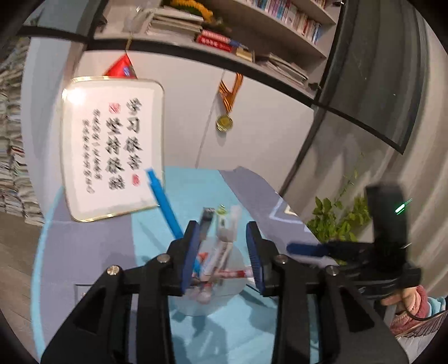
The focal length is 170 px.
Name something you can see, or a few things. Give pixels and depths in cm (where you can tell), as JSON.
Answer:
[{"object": "clear pen cup", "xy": [224, 291]}, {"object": "blue pen", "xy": [162, 196], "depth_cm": 13.2}, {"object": "framed calligraphy sign", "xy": [111, 146], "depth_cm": 23.6}, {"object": "white cabinet", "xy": [266, 126], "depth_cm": 70.9}, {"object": "white correction pen", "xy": [224, 246], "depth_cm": 15.7}, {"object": "gold medal", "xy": [224, 122], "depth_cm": 61.8}]

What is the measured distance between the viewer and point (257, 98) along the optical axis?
0.619 meters

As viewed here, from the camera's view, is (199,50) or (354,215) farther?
(354,215)

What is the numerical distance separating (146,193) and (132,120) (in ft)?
0.439

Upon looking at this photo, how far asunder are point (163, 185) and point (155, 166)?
0.135ft

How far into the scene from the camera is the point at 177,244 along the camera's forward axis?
9.3cm

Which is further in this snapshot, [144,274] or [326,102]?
[326,102]

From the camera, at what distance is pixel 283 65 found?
26.34 inches

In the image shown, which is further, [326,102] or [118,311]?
[326,102]

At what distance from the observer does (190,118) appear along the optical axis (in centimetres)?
57.9

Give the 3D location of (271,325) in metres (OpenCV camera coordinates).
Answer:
(0.068, 0.205, 0.177)

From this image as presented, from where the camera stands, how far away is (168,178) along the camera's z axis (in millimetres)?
406

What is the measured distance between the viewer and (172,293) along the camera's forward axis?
64mm

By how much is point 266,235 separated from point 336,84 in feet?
2.881

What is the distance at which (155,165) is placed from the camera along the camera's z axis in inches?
11.71

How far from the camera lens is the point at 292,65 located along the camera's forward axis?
681 millimetres

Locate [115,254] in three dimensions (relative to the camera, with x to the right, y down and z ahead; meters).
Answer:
(-0.162, 0.107, 0.201)

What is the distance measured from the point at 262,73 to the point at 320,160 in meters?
0.549
